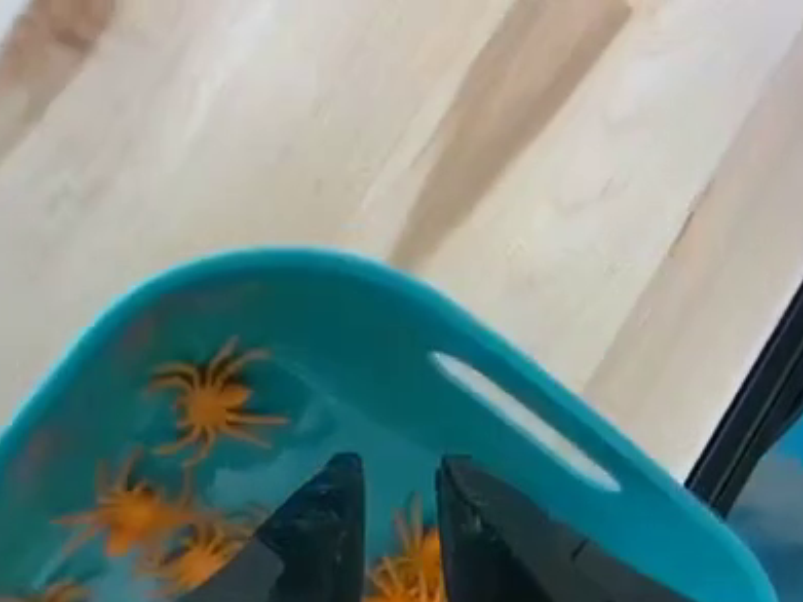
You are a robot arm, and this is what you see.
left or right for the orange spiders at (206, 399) Left.
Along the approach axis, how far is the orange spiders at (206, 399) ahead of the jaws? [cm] 5.4 cm more.
